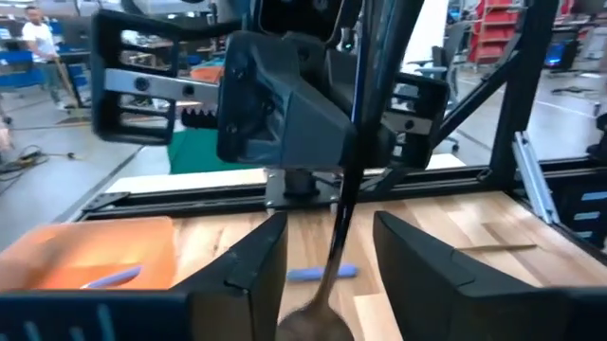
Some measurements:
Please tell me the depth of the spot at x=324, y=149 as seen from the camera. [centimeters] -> 9.8
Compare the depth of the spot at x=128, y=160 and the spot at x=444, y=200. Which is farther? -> spot at x=128, y=160
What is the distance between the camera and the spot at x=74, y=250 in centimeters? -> 41.3
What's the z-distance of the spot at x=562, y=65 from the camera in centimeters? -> 440.7
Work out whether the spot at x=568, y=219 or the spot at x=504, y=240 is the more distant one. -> spot at x=568, y=219
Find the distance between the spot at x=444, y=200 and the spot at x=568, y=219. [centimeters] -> 25.0
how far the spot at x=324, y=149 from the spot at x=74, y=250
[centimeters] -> 46.2
